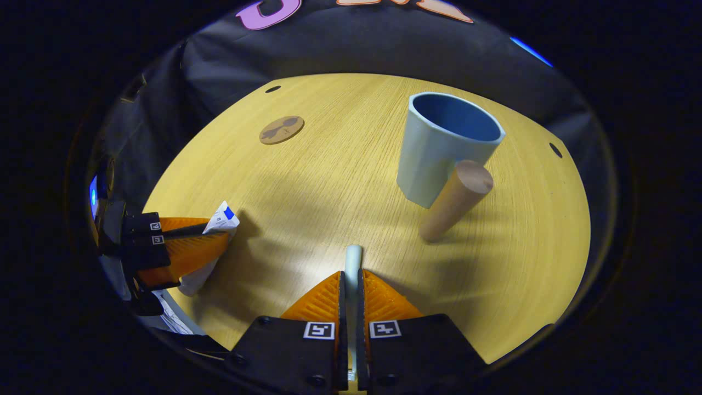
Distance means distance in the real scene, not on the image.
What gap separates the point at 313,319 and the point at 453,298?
0.428 feet

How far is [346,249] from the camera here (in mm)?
154

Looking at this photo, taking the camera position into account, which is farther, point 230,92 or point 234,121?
point 230,92

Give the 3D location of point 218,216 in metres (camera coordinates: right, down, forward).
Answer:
(-0.143, 0.017, 0.147)

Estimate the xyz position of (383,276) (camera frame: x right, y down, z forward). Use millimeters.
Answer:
(28, 75, 143)

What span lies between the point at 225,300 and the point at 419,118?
0.913 feet

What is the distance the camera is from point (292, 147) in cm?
23.9

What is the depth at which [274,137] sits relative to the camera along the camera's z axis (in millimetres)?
254

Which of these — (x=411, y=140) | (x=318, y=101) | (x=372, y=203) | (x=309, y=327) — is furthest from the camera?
(x=318, y=101)

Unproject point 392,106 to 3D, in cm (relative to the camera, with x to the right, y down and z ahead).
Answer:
(7.4, -20.0, 27.4)

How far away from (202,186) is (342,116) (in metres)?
0.29

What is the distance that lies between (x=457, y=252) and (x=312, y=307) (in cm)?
14.1

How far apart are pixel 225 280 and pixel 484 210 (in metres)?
0.32

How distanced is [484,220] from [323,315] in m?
0.19

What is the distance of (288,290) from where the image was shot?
14.2cm

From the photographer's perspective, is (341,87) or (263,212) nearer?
(263,212)

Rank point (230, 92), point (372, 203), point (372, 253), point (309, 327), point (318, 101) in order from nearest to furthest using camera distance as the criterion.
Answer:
point (309, 327)
point (372, 253)
point (372, 203)
point (318, 101)
point (230, 92)

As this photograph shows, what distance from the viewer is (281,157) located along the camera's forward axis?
0.759 ft

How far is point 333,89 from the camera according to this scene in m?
0.34

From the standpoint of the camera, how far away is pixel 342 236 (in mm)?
166

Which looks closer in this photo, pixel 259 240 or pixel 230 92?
pixel 259 240

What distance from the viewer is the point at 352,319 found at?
0.358 ft

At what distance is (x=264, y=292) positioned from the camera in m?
0.14
